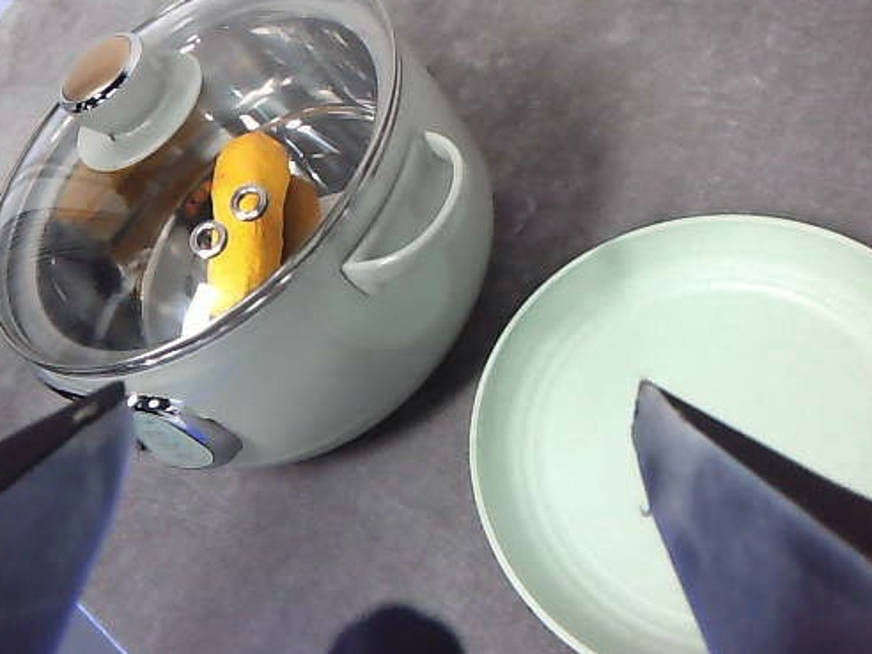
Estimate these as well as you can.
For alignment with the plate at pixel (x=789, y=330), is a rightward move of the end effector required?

Yes

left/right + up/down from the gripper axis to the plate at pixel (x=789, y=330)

Right: 17.4 cm; down: 8.5 cm

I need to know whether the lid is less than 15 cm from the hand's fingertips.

No

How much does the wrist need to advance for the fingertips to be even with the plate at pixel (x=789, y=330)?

19.1 cm

